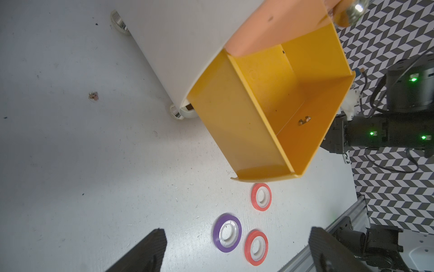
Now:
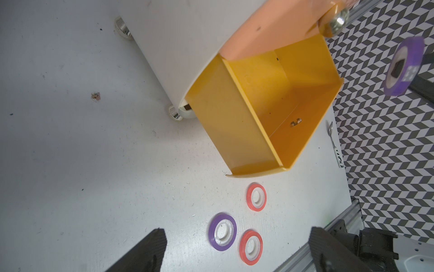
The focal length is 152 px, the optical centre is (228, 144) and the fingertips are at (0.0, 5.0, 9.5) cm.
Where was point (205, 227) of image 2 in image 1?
[210, 229]
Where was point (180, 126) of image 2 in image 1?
[182, 126]
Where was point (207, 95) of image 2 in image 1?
[210, 95]
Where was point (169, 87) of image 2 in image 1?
[170, 86]
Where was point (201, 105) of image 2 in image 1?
[204, 105]
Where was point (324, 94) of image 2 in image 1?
[332, 88]
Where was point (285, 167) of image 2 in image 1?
[296, 174]
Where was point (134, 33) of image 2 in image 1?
[131, 29]
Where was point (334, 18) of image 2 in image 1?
[352, 5]
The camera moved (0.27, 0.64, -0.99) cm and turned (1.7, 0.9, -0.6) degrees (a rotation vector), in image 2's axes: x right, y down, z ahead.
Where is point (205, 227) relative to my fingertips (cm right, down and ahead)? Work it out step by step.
Match in image 1: (210, 229)
Lens distortion: small
Without the rotation = (210, 229) rotated by (-1.7, -0.9, 0.6) degrees = (206, 235)
Shift in y = 235 - 227 = 8 px, too small to triangulate
Depth by eye ≈ 25.2 cm
Right of the camera ≈ -3.8 cm
Down from the camera ≈ 12.9 cm
Offset = (right, down, depth) - fingertips = (-3.8, 12.9, 25.2) - (0.0, 5.0, 9.5) = (-3.8, 7.9, 15.7) cm
Would closing now pinch that exact spot? no
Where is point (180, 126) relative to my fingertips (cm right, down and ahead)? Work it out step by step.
Match in image 1: (182, 126)
Lens distortion: small
Without the rotation = (182, 126) rotated by (-1.7, -0.9, 0.6) degrees = (180, 130)
Shift in y = 130 - 126 = 4 px, too small to triangulate
Depth by eye ≈ 25.4 cm
Right of the camera ≈ -8.1 cm
Down from the camera ≈ -2.8 cm
Offset = (right, down, depth) - fingertips = (-8.1, -2.8, 25.4) - (0.0, 5.0, 9.5) = (-8.1, -7.8, 15.9) cm
Would closing now pinch that exact spot? no
